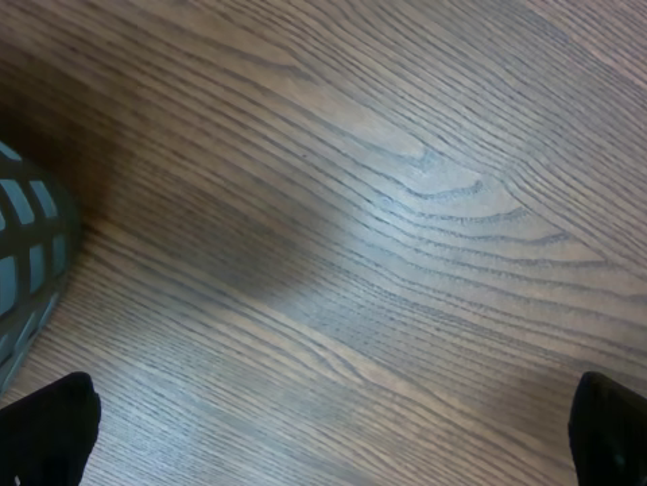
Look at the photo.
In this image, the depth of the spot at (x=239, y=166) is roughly 236 millimeters.
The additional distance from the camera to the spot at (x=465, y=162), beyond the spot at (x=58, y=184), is 39 millimeters.
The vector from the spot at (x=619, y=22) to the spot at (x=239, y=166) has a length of 223 millimeters.
